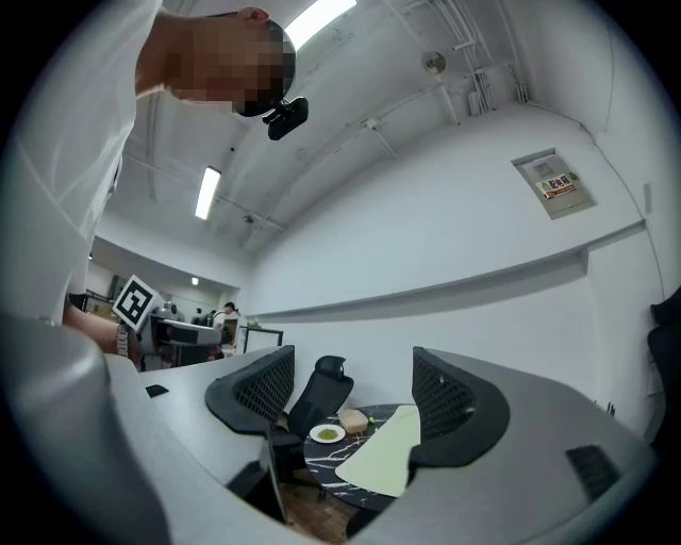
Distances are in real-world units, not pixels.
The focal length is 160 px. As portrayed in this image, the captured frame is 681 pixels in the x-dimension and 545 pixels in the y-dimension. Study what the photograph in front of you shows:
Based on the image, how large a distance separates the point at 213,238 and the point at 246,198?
157.1cm

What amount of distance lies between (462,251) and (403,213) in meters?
0.574

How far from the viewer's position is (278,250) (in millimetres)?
2884

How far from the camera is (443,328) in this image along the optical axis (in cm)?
93.4

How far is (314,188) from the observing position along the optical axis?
2.133 meters

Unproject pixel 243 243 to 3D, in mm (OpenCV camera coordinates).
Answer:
(-2537, -696, 3517)

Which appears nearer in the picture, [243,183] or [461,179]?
[461,179]

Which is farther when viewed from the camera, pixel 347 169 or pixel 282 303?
pixel 282 303

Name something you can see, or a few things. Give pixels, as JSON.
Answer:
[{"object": "towel", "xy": [386, 456]}]

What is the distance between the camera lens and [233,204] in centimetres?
238.2

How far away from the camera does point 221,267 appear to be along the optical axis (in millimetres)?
3151

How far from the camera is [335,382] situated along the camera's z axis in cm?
102.9

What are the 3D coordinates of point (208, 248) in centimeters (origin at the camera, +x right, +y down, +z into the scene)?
(-311.3, -51.9, 294.1)

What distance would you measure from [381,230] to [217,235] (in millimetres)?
3837

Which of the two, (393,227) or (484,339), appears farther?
(393,227)

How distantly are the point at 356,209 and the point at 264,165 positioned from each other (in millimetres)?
1544

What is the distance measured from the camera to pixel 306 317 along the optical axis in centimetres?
194.2

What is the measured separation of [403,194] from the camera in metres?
1.298
